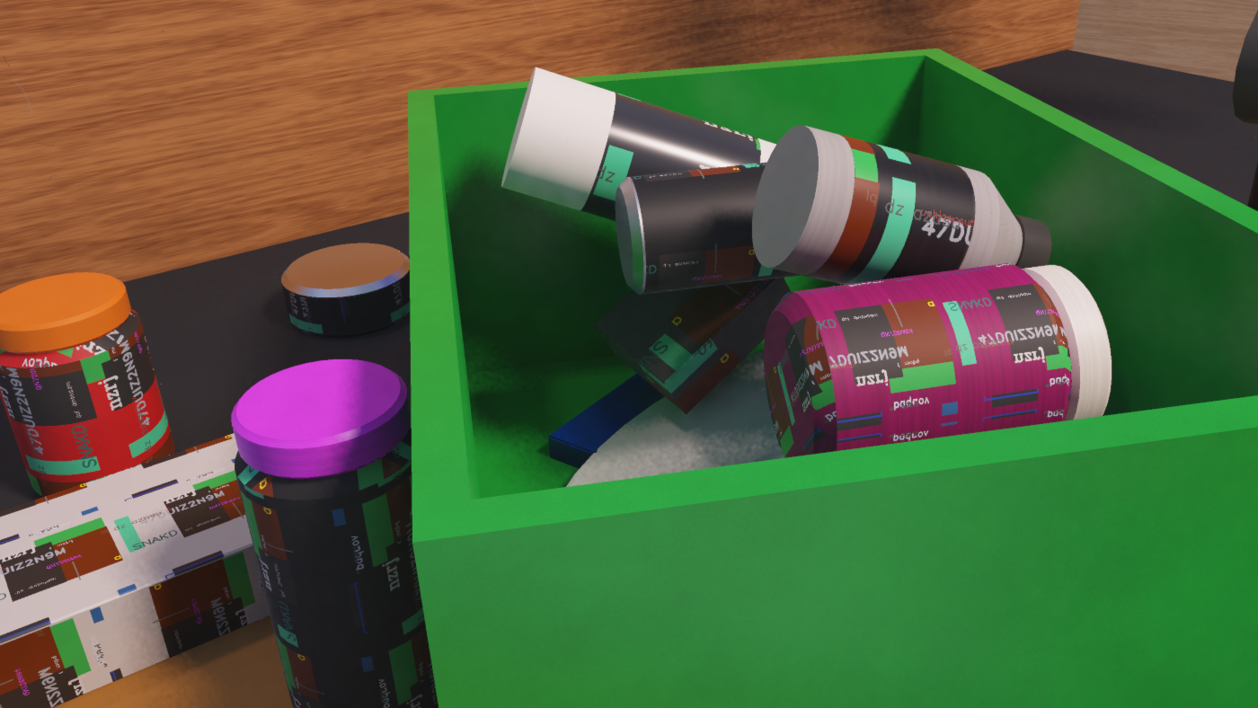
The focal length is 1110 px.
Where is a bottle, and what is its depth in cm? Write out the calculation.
Pixel: (881, 213)
Opposite edges: (757, 189), (1047, 262)
Apparent size = √((1047 - 757)² + (262 - 189)²) = 299 px
Real size ≈ 12.1 cm
Depth = focal length × real size / apparent size = 1110 × 12.1 / 299 = 44.9 cm
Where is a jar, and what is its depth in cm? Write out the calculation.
Pixel: (934, 358)
Opposite edges: (764, 377), (1106, 332)
Apparent size = √((1106 - 764)² + (377 - 332)²) = 345 px
Real size ≈ 12.1 cm
Depth = focal length × real size / apparent size = 1110 × 12.1 / 345 = 38.9 cm
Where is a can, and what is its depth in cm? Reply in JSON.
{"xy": [348, 290], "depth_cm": 70.5}
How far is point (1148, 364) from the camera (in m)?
0.45
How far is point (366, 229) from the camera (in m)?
0.89
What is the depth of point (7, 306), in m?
0.53
